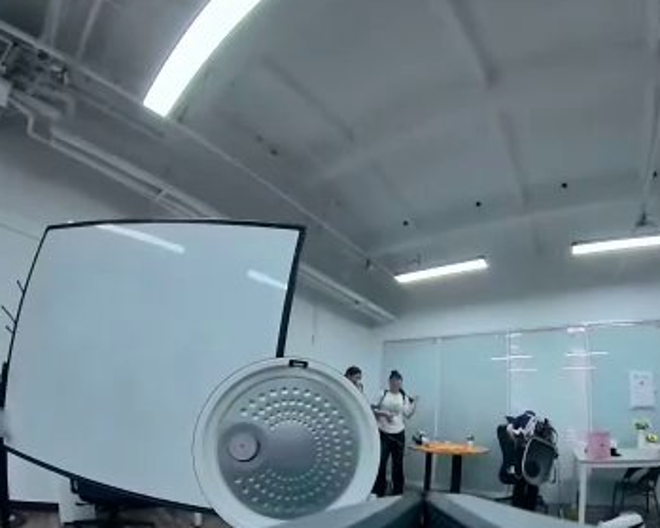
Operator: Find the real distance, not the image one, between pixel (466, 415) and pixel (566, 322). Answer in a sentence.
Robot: It comes to 6.2 feet.
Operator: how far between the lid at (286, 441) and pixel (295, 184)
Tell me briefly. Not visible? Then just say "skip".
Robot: Looks like 12.0 feet.
